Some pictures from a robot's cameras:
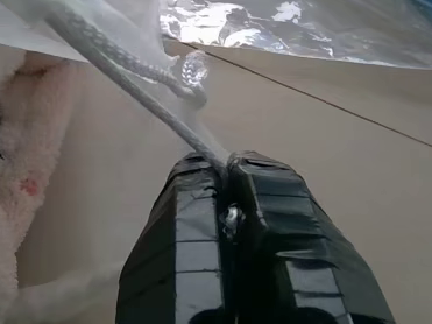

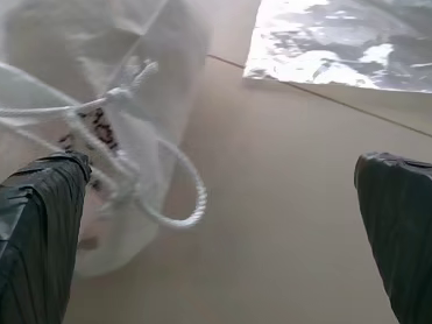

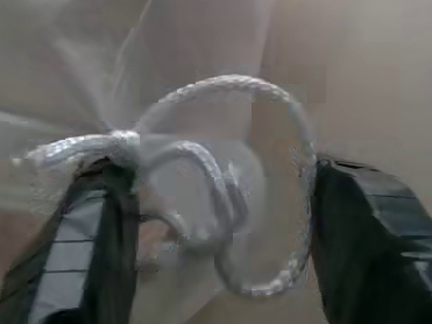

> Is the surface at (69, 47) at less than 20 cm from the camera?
yes
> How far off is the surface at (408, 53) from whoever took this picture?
15.9 cm
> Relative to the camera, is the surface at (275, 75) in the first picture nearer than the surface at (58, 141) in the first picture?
no
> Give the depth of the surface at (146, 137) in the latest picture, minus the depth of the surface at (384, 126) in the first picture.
-11.6 cm
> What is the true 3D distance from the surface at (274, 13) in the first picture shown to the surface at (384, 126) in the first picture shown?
7.8 cm
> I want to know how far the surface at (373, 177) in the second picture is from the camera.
9.8 cm
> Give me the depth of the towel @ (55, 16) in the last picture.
9.5 cm
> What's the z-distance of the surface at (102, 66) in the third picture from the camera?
10.0 cm
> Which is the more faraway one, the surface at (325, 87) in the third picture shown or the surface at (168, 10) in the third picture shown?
the surface at (325, 87) in the third picture shown
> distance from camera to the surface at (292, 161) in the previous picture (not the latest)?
24.3 cm
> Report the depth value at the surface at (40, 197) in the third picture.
9.9 cm
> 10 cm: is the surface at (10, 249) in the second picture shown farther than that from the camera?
no
